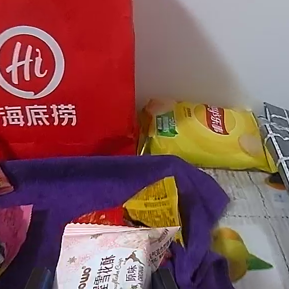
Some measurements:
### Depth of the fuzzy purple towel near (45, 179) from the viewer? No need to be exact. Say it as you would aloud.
thirty-five centimetres

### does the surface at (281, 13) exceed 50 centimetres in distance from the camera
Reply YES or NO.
NO

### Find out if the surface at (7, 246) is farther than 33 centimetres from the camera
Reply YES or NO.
NO

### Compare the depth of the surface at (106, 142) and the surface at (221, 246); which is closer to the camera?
the surface at (221, 246)

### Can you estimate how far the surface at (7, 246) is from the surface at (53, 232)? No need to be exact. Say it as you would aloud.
six centimetres

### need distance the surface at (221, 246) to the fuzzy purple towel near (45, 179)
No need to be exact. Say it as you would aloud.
twenty-two centimetres

